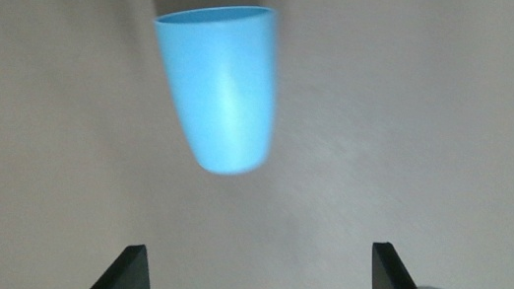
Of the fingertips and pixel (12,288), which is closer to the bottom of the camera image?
pixel (12,288)
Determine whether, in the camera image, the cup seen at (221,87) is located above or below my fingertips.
above
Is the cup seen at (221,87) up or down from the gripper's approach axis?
up
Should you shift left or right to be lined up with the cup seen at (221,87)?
left
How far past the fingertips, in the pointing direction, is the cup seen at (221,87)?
roughly 2.5 inches
